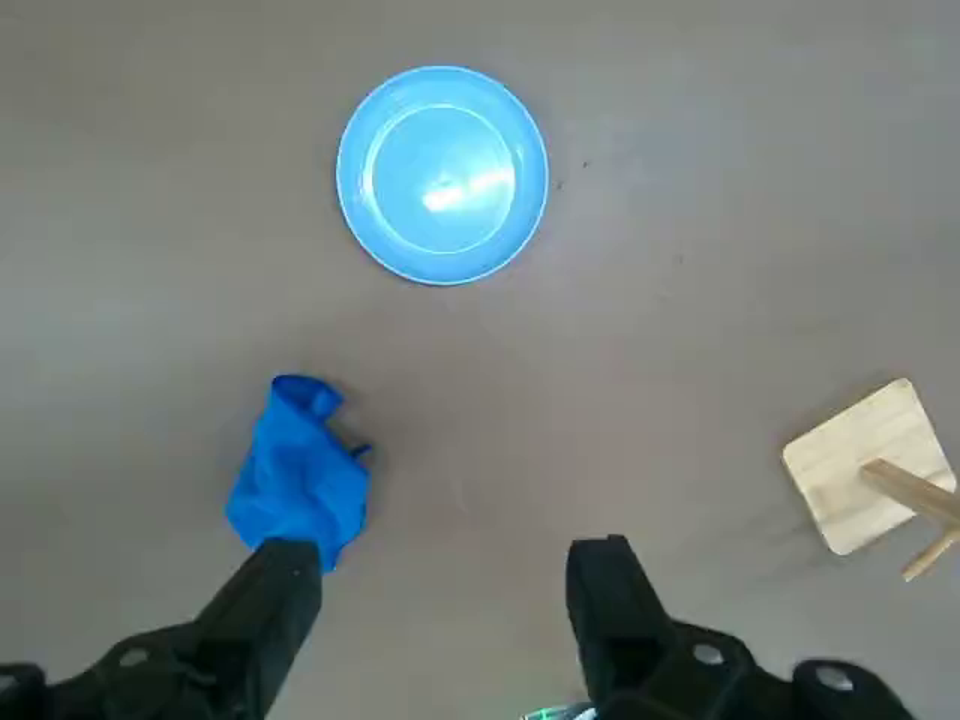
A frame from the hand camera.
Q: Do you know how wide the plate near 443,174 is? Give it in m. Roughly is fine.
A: About 0.20 m, judging by the image.
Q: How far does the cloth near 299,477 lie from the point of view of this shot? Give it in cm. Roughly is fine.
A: Roughly 58 cm.
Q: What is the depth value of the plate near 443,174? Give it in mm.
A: About 558 mm from the camera.
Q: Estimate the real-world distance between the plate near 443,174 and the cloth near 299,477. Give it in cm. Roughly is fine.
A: I get 33 cm.
